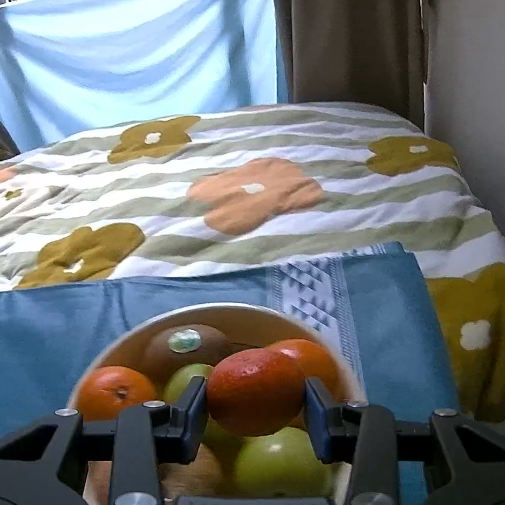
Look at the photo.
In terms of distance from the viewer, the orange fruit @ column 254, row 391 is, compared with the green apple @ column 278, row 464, closer.
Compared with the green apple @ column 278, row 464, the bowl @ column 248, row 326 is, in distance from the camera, farther.
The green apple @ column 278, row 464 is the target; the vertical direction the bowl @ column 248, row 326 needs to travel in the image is down.
